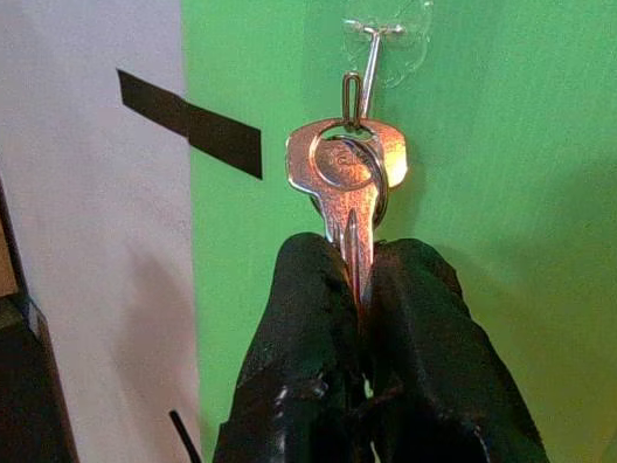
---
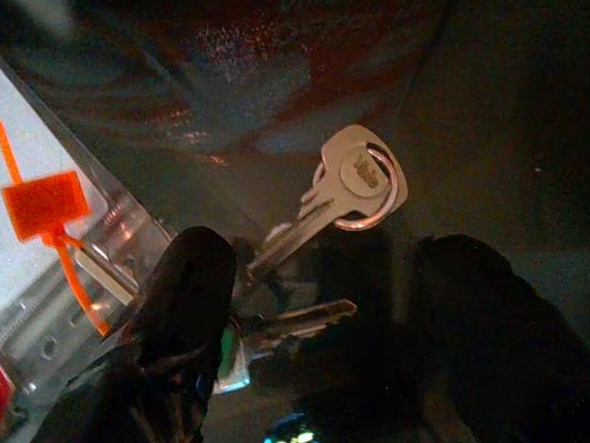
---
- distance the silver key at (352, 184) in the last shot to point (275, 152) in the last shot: 3.0 centimetres
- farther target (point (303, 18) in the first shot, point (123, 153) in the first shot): Point (123, 153) in the first shot
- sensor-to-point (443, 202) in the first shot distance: 11.5 centimetres
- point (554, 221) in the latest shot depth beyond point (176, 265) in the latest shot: 2.8 centimetres
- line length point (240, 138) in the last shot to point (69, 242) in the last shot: 6.1 centimetres
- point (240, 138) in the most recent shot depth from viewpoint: 12.4 centimetres
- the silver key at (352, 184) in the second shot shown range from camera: 10.3 centimetres
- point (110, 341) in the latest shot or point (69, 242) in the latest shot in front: Point (110, 341) in the latest shot
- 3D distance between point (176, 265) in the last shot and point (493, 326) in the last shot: 6.2 centimetres
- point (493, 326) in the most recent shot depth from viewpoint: 7.0 centimetres
